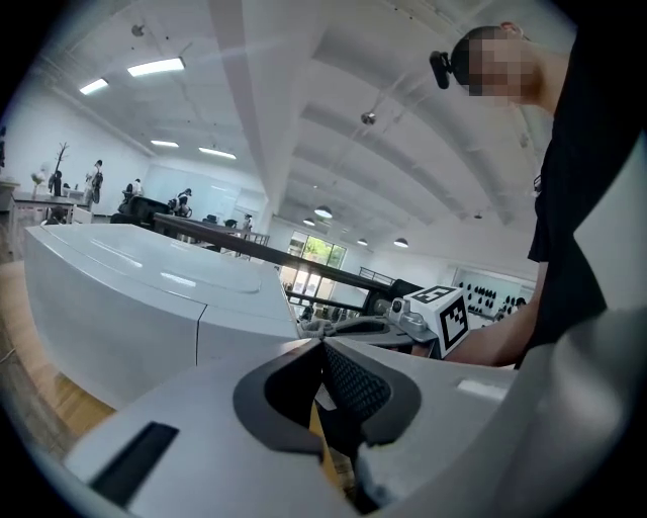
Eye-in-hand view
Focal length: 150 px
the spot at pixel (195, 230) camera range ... 0.75 m
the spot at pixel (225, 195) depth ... 4.52 m
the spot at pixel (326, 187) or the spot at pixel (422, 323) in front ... the spot at pixel (422, 323)
